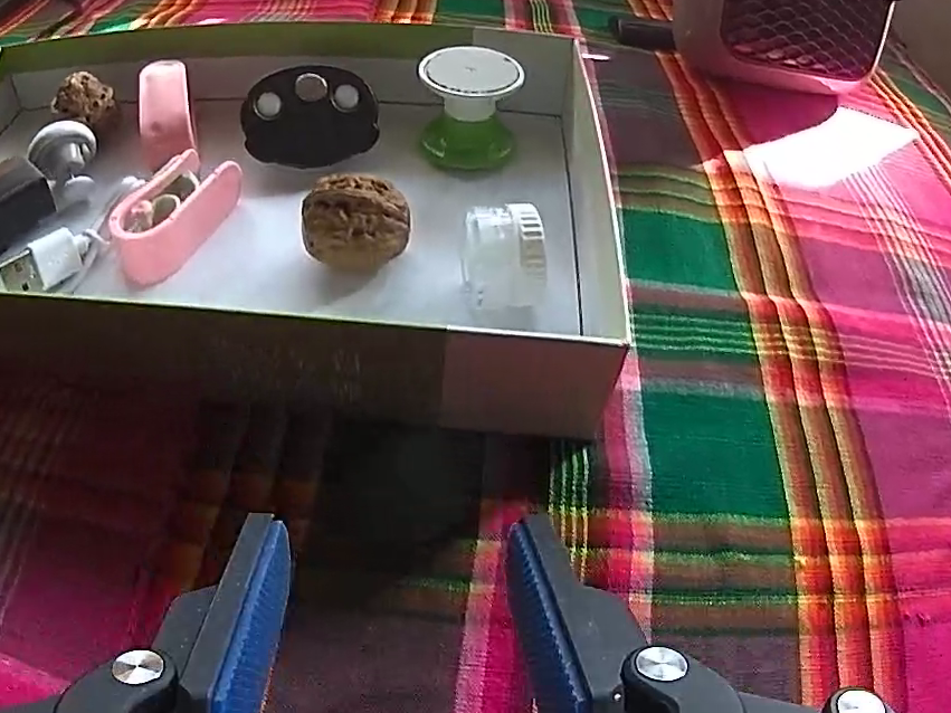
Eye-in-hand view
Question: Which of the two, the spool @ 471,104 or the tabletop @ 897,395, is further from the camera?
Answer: The spool is further.

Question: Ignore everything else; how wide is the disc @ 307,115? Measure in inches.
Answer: About 1.8 inches.

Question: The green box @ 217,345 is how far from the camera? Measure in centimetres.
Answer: Its depth is about 14.6 centimetres.

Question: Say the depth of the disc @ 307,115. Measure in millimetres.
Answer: Roughly 219 millimetres from the viewpoint.

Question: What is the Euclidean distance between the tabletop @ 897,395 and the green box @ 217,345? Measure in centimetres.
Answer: Best guess: 19.0 centimetres.

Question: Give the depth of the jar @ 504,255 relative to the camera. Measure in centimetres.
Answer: Depth: 16.5 centimetres.

